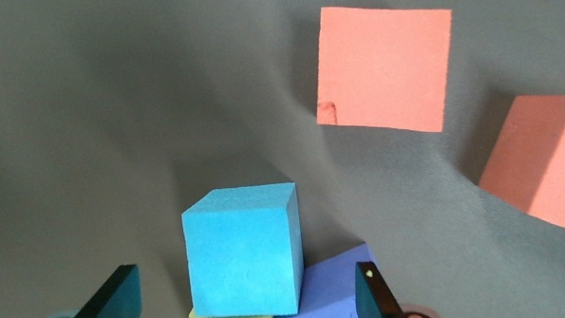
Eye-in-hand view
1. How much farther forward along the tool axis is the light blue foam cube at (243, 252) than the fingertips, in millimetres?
The fingertips would draw even with the light blue foam cube at (243, 252) after a forward move of 32 mm.
